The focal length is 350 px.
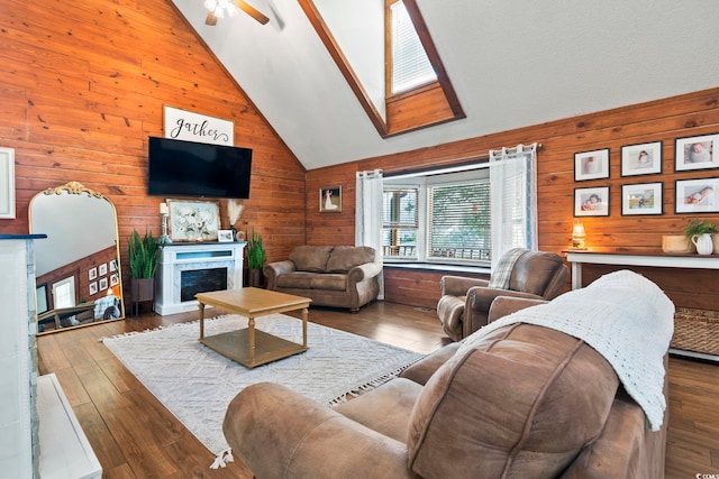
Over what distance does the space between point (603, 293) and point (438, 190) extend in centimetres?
491

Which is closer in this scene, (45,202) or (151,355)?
(151,355)

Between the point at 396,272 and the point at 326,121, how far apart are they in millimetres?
2550

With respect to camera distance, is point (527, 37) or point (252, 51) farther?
point (252, 51)

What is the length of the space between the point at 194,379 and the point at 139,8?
16.2 ft

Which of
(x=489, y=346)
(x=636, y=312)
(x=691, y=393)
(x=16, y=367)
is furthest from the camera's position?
(x=691, y=393)

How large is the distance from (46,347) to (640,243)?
18.4 ft

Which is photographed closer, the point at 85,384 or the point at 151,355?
the point at 85,384

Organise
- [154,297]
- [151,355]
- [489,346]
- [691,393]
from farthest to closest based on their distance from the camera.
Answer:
[154,297] > [151,355] > [691,393] > [489,346]

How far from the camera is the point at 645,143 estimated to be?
10.6ft

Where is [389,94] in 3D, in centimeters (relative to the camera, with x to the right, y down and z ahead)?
(41, -199, 479)

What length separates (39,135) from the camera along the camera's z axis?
393 centimetres

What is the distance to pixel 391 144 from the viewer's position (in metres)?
5.09

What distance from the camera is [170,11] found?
4.91 metres

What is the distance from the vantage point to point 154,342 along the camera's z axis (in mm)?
3295

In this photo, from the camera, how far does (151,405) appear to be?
7.08 feet

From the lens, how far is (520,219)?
3.94 m

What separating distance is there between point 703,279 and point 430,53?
3312mm

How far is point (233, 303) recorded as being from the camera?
113 inches

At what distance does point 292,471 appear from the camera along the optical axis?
0.81 metres

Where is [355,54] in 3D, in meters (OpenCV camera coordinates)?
(-0.05, -2.37, 4.46)

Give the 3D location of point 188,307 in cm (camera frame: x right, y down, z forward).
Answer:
(-230, 92, 467)

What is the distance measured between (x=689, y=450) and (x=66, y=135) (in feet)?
19.9
